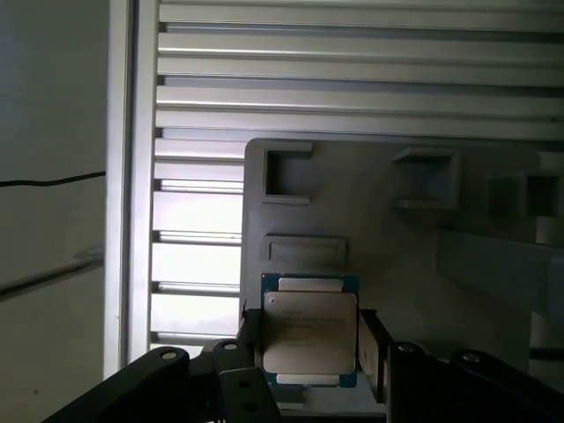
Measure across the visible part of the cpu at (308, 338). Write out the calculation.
Physical span ~ 4.9 cm
Opposite edges: (308, 385), (309, 275)
Span in pixels = sqrt((309 - 308)**2 + (385 - 275)**2) = 110 px
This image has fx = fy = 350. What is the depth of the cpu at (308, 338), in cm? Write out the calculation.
Distance from the camera = focal length * physical span / span in pixels = 350 * 4.9 / 110 = 15.6 cm
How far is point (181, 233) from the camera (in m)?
0.268
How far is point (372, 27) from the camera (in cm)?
25.7
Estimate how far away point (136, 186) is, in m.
0.265
